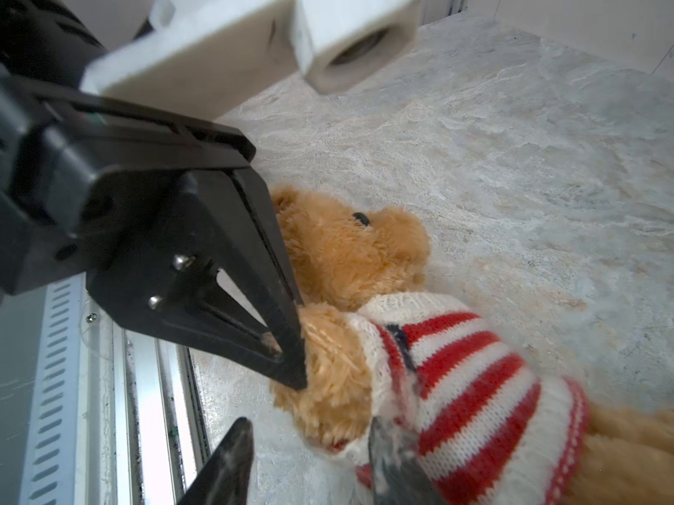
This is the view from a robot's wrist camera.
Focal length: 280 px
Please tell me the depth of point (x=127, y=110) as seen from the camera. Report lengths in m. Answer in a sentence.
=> Relative to the camera, point (x=127, y=110) sits at a depth of 0.081 m.
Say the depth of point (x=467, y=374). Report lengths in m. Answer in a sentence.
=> Point (x=467, y=374) sits 0.117 m from the camera.
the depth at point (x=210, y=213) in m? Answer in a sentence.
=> Point (x=210, y=213) has a depth from the camera of 0.088 m.
